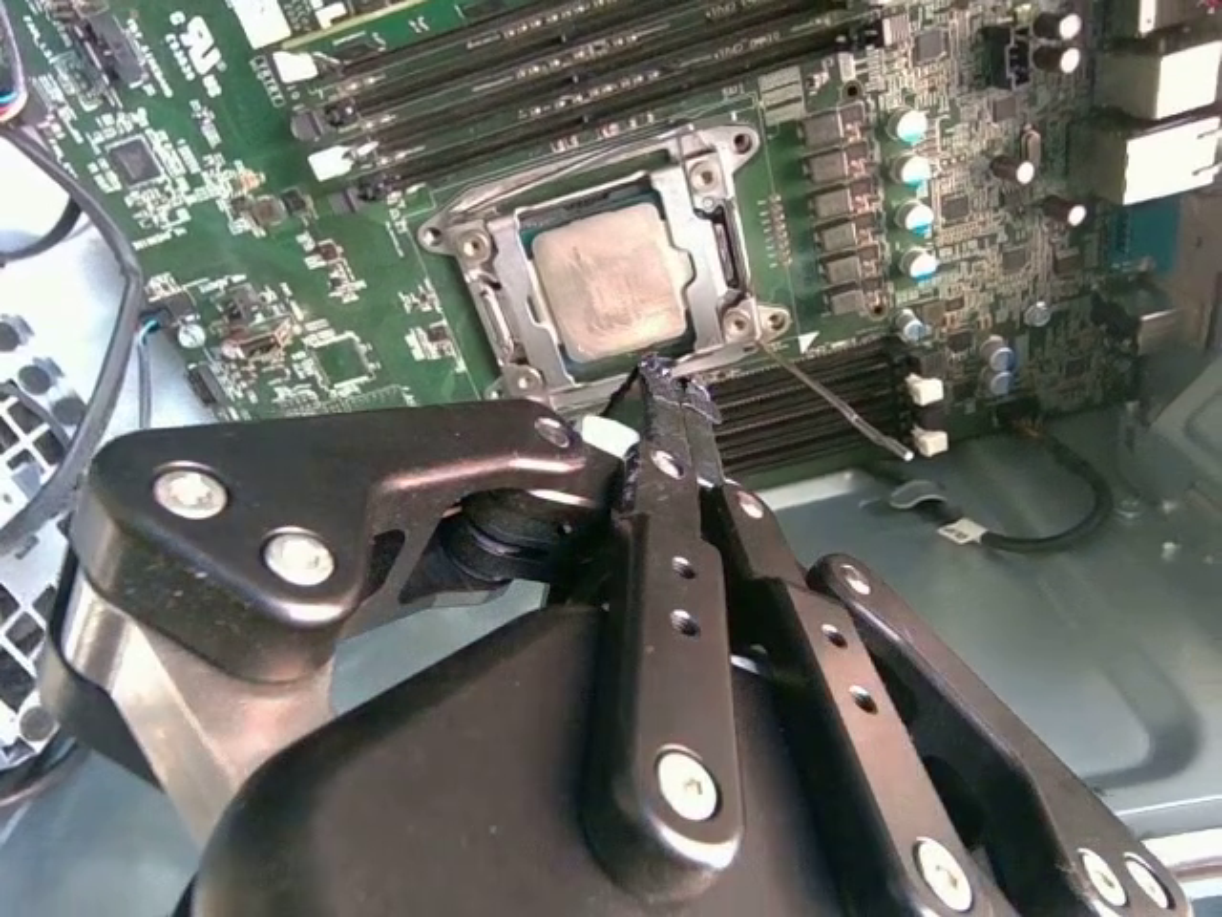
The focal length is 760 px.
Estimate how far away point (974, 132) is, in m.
0.21
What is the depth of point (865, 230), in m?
0.23
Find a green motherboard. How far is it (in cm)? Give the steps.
Location: (417, 201)
Opposite edges: (119, 218), (1175, 218)
Span in pixels = 1175 - 119 = 1056 px
Real span: about 30.9 cm
Depth = focal length * real span / span in pixels = 760 * 30.9 / 1056 = 22.2 cm
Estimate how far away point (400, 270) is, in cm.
23.3
